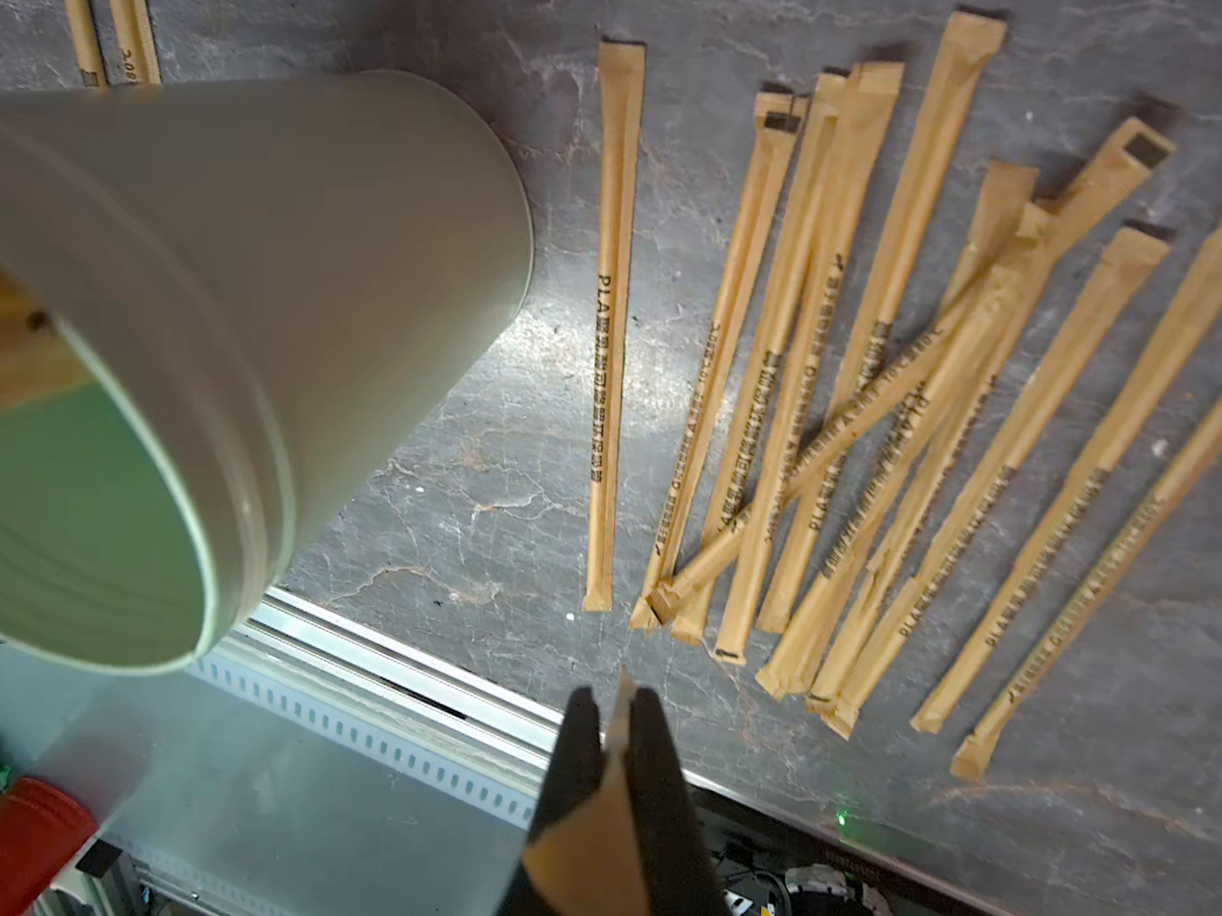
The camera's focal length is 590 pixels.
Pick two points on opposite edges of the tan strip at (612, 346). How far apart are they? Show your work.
True size ~ 23.8 cm
Edges: (605, 610), (622, 44)
Apparent size = sqrt((622 - 605)**2 + (610 - 44)**2) = 566 px
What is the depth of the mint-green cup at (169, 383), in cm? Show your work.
True size ~ 11.1 cm
Edges: (156, 87), (183, 665)
Apparent size = sqrt((183 - 156)**2 + (665 - 87)**2) = 579 px
Depth = focal length * true size / apparent size = 590 * 11.1 / 579 = 11.3 cm
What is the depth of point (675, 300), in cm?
22.7
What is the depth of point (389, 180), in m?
0.15
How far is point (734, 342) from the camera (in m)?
0.23
